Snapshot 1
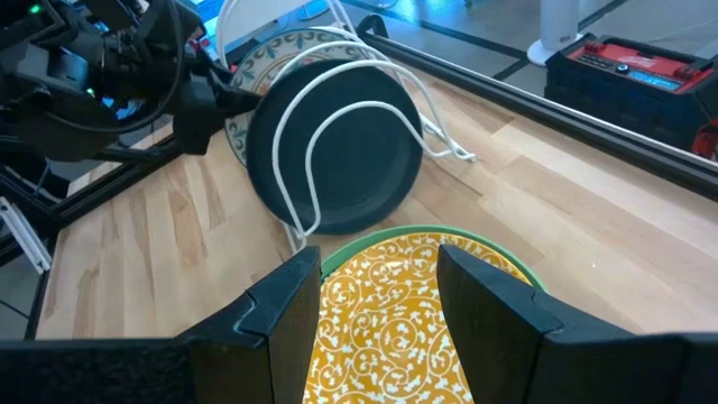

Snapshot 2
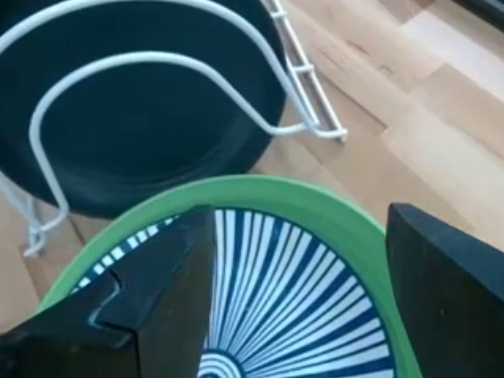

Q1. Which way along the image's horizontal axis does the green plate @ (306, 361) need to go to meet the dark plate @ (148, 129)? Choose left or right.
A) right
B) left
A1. B

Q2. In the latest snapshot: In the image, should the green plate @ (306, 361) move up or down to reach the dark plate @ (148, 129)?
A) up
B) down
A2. A

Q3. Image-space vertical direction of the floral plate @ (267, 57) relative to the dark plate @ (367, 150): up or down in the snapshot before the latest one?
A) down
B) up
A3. B

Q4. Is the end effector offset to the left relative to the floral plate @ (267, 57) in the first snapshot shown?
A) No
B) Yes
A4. A

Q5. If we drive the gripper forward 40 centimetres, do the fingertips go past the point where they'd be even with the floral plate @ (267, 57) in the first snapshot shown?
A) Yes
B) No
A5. A

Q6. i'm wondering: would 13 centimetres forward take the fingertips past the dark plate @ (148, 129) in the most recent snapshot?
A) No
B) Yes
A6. A

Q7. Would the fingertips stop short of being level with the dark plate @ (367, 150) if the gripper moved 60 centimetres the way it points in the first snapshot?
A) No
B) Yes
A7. A

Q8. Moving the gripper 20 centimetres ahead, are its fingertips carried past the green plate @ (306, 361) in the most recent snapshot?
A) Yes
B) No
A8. A

